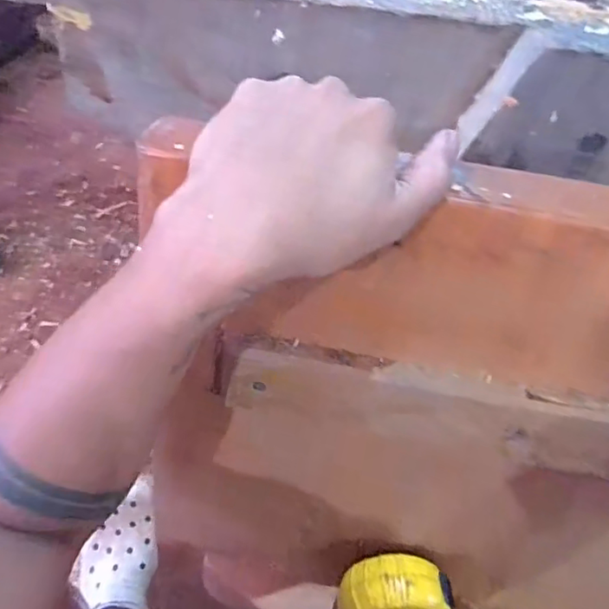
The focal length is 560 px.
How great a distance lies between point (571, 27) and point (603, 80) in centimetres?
4.5

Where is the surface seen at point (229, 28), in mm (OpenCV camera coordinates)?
(-53, -195, 383)

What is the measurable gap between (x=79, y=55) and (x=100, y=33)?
0.99 inches

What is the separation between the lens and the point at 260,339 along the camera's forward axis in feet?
1.009

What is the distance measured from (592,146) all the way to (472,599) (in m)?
0.344

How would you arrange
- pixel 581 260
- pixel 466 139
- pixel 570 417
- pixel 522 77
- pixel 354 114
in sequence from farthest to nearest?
pixel 466 139 > pixel 522 77 > pixel 570 417 > pixel 581 260 > pixel 354 114

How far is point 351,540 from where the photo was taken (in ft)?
1.388

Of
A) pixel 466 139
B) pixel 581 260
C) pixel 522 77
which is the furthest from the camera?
pixel 466 139

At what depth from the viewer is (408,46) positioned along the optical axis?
379mm

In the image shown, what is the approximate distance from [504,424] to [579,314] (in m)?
0.075

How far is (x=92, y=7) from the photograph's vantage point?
0.378 metres

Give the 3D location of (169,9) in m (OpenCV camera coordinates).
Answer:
(-0.095, -0.207, 0.379)

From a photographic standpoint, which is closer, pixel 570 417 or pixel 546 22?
pixel 570 417

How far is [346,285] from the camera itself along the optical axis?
285 mm

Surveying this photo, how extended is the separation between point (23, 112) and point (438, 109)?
5.516 feet

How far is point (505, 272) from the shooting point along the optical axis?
265 mm

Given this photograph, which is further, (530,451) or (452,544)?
(452,544)

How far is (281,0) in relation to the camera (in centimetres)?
36.4

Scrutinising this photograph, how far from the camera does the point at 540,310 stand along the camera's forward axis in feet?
0.909

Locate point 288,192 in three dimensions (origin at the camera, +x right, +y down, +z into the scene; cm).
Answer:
(-0.6, -4.4, 21.7)

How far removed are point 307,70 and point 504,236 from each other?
0.214 m

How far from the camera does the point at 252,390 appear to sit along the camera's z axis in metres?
0.316

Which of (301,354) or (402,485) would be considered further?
(402,485)
